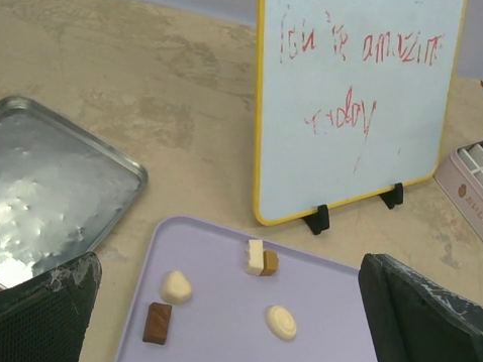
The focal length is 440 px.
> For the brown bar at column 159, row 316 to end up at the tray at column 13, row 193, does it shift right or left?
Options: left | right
left
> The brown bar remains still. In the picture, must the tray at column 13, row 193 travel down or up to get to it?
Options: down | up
down
